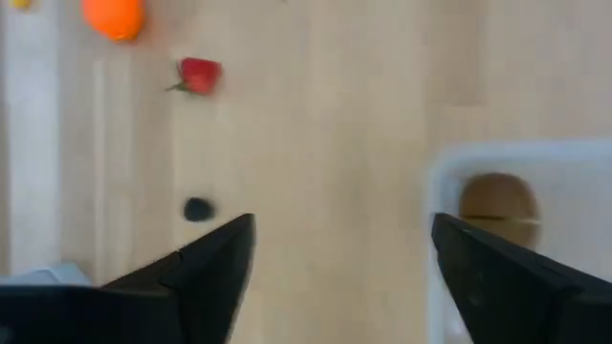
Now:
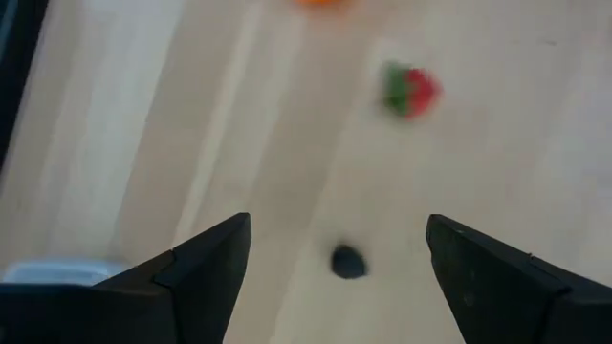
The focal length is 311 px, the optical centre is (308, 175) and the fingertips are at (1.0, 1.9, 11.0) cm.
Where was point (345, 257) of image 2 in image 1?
[193, 206]
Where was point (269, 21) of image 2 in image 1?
[108, 63]
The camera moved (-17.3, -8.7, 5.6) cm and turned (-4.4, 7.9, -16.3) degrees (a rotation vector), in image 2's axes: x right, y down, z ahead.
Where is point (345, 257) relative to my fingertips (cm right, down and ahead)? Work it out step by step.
Same point in image 1: (193, 206)
Lens distortion: small
Corrected for the turn = (193, 206) rotated by (4.4, -7.9, 16.3) degrees = (141, 142)
Shift in x = 141 − 345 = -204 px
Pixels from centre = 141 − 308 = -167 px
Depth = (focal length × move right − pixels from centre × move ahead) ÷ shift = (311 × (-17.3) − (-167) × 5.6) ÷ (-204) = (-5380.3 − (-935.2)) ÷ (-204) = -4445.1 ÷ (-204) = 21.8 cm
Right of the camera = (x − centre x) × depth ÷ focal length = (345 − 308) × 21.8 ÷ 311 = 2.6 cm
Down from the camera = (y − centre y) × depth ÷ focal length = (257 − 175) × 21.8 ÷ 311 = 5.7 cm
Offset = (right, down, depth) − fingertips = (2.6, 5.7, 21.8) − (1.0, 1.9, 11.0) = (1.6, 3.8, 10.8) cm
Is that point where the fingertips would close? no
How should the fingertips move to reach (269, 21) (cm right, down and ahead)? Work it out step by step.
Same point in image 1: (108, 63)
Lens distortion: small
Corrected for the turn = (108, 63) rotated by (4.4, -7.9, 16.3) degrees = (82, -44)
Shift in x = 82 − 269 = -187 px
Pixels from centre = 82 − 308 = -226 px
Depth = (focal length × move right − pixels from centre × move ahead) ÷ shift = (311 × (-17.3) − (-226) × 5.6) ÷ (-187) = (-5380.3 − (-1265.6)) ÷ (-187) = -4114.7 ÷ (-187) = 22.0 cm
Right of the camera = (x − centre x) × depth ÷ focal length = (269 − 308) × 22.0 ÷ 311 = -2.8 cm
Down from the camera = (y − centre y) × depth ÷ focal length = (21 − 175) × 22.0 ÷ 311 = -10.9 cm
Offset = (right, down, depth) − fingertips = (-2.8, -10.9, 22.0) − (1.0, 1.9, 11.0) = (-3.8, -12.8, 11.0) cm
Is that point where the fingertips would close? no
